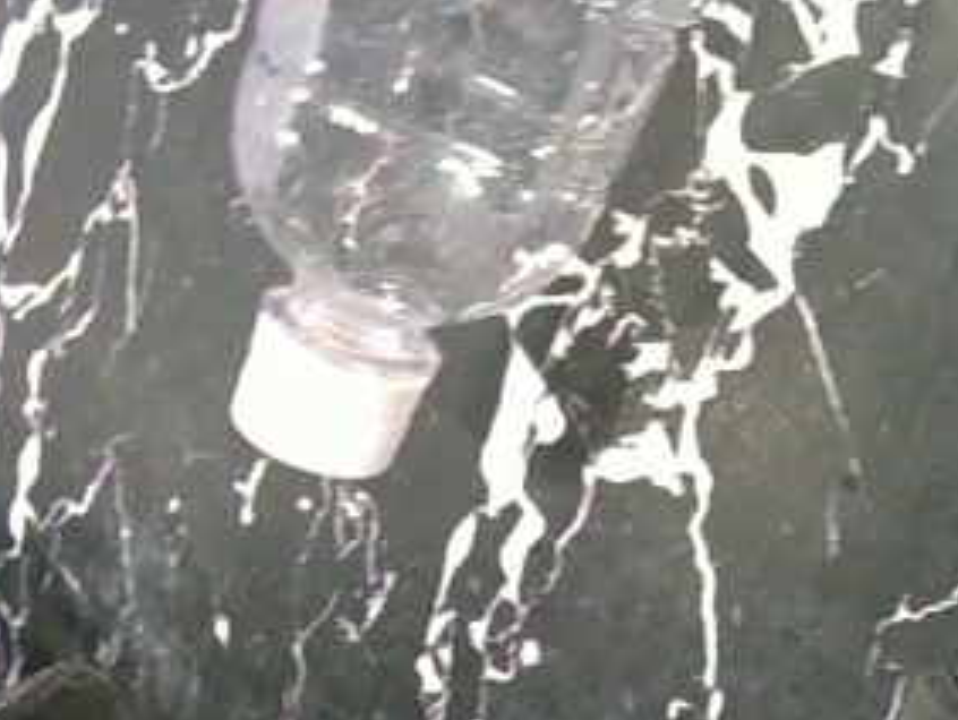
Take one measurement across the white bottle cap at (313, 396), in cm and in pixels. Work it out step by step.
Physical size ≈ 3.0 cm
Opposite edges: (242, 376), (409, 423)
Size in pixels = sqrt((409 - 242)^2 + (423 - 376)^2) = 173 px
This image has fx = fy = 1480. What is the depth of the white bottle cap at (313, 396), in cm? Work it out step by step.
Distance from the camera = focal length * physical size / size in pixels = 1480 * 3.0 / 173 = 25.7 cm
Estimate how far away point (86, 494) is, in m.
0.379
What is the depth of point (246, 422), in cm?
25.6
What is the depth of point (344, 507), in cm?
31.0
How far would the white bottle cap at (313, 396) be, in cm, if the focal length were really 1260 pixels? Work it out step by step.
Distance from the camera = focal length * physical size / size in pixels = 1260 * 3.0 / 173 = 21.8 cm
